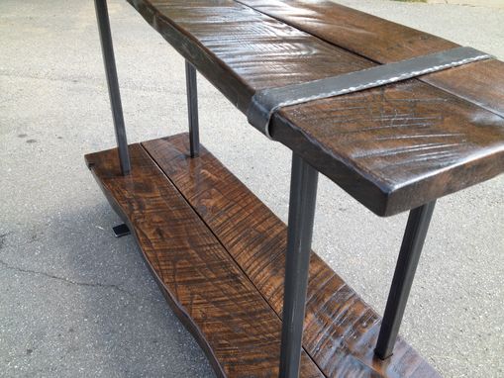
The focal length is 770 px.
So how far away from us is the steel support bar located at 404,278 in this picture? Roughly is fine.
152 cm.
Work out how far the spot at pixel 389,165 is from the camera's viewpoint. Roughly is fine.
106 cm.
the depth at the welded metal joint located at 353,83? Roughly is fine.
125 cm.
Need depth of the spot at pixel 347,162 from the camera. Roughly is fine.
107 cm.
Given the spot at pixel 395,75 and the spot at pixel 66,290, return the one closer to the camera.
The spot at pixel 395,75.
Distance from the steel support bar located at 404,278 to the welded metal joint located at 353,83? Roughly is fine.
46 cm.
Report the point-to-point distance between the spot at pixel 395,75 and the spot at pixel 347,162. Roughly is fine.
28 cm.
